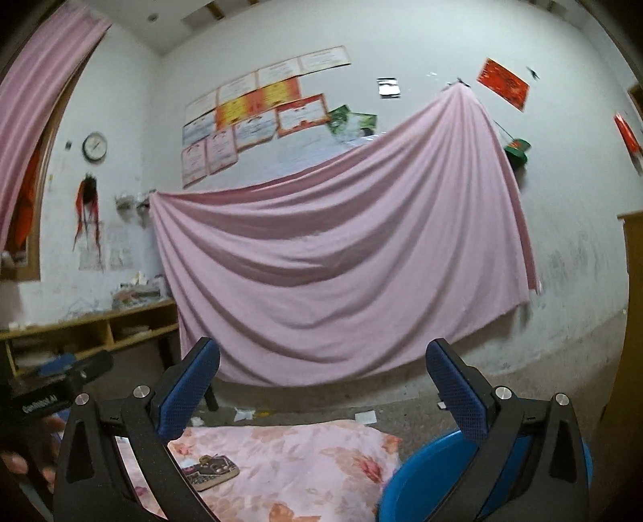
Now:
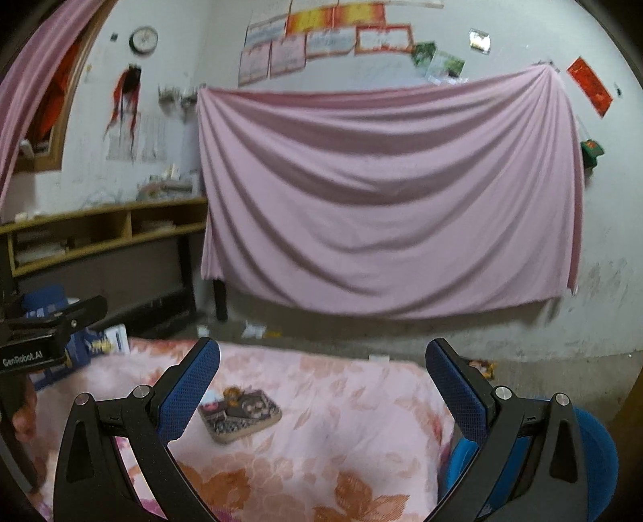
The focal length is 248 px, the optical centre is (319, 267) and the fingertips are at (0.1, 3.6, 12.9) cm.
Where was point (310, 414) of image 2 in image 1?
[258, 468]
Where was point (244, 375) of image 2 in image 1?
[213, 447]
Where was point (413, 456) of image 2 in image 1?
[327, 489]
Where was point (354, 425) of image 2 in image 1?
[288, 472]
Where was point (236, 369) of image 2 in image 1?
[207, 444]
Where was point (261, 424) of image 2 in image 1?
[223, 477]
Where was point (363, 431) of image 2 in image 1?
[293, 475]
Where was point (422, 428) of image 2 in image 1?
[342, 469]
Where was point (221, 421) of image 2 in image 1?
[196, 477]
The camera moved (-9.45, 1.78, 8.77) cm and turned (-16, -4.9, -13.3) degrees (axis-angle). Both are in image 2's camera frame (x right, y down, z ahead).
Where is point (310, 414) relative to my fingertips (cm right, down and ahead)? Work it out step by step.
Same point in image 1: (258, 468)
Lens distortion: too large to triangulate
Depth by eye ≈ 20.9 cm
Right of the camera ≈ -0.8 cm
Down from the camera ≈ 14.3 cm
From the fingertips = (right, down, depth) − fingertips = (-0.8, 14.3, 20.9) − (0.1, 3.6, 12.9) = (-0.9, 10.7, 8.0) cm
Between the fingers? no
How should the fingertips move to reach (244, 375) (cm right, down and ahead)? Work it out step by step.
Same point in image 1: (213, 447)
Lens distortion: too large to triangulate
Depth by eye ≈ 25.8 cm
Right of the camera ≈ -8.6 cm
Down from the camera ≈ 12.5 cm
From the fingertips = (right, down, depth) − fingertips = (-8.6, 12.5, 25.8) − (0.1, 3.6, 12.9) = (-8.7, 8.9, 12.9) cm
Between the fingers? no
